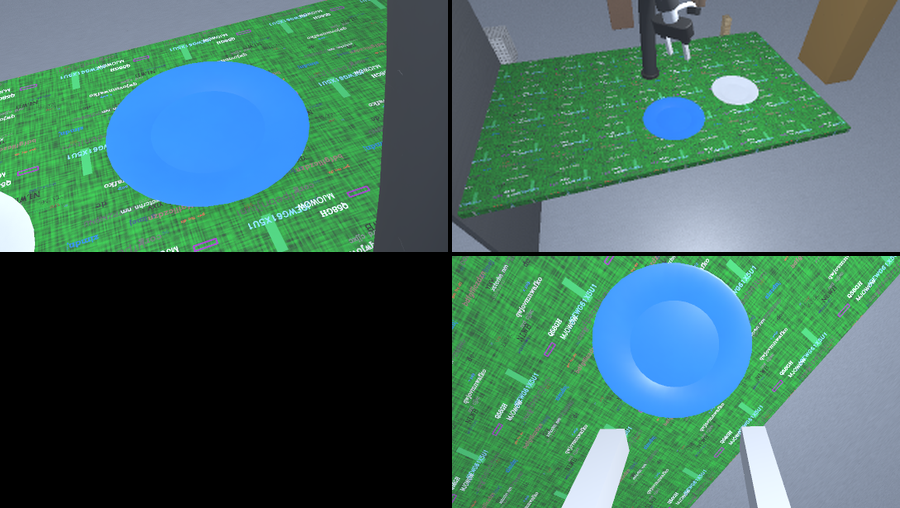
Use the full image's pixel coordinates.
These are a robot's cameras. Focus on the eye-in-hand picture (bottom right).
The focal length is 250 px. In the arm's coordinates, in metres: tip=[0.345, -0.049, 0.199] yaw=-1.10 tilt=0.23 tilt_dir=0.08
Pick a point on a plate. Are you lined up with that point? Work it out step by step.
Plate: at (672, 340)
Going straight down, the gripper lands at: (680, 336)
Error right in the picture ≈ -0.013 m
Error up in the picture ≈ -0.007 m
Picture right, in the arm's axes = (cos(yaw), sin(yaw)) = (cos(-1.10), sin(-1.10)) = (0.454, -0.891)
Picture up, in the arm's axes = (-sin(yaw), cos(yaw)) = (0.891, 0.454)
Move = error right × picture right + error up × picture up = -0.013 × (0.454, -0.891) + (-0.007) × (0.891, 0.454) = (-0.012, 0.008) m
Target = tip + move = (0.345, -0.049) + (-0.012, 0.008) = (0.333, -0.041) m
Distance to move = √((-0.012)² + 0.008²) = 0.014 m
Lined up (within 0.02 m)? 0.014 < 0.02, so yes
